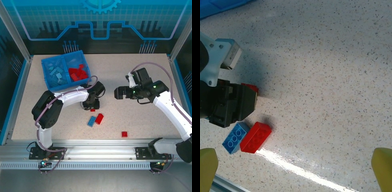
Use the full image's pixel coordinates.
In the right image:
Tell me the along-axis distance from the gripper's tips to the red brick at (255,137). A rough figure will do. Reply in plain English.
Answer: The approach depth from the fingertips to the red brick at (255,137) is about 17 cm.
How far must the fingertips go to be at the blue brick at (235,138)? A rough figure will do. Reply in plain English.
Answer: The distance from the fingertips to the blue brick at (235,138) is 27 cm.
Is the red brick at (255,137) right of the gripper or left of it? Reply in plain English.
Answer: Measured against the claw, the red brick at (255,137) lies left.
